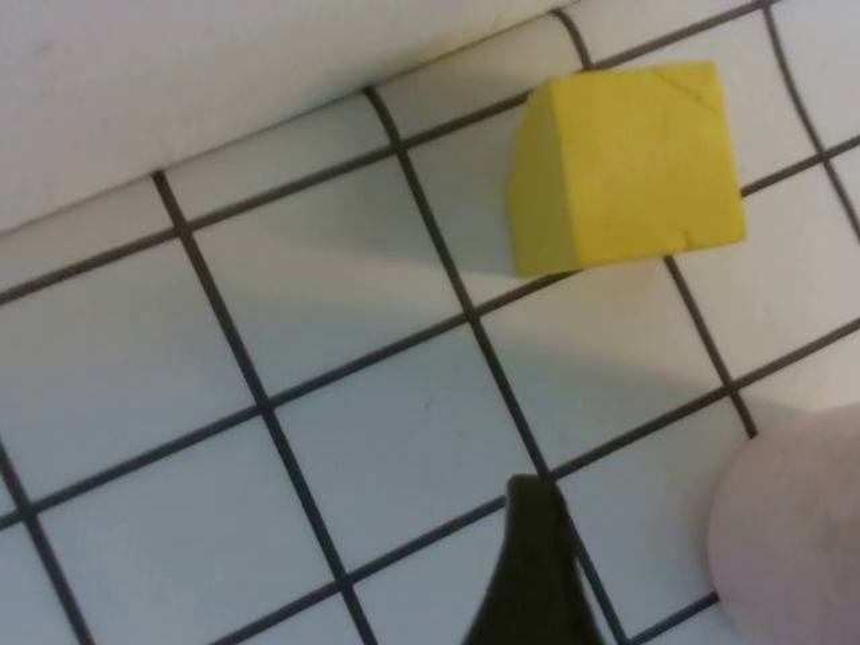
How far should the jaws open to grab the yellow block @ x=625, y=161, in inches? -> Probably around 2.2 in.
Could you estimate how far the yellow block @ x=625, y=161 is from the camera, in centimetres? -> It's 18.3 cm away.
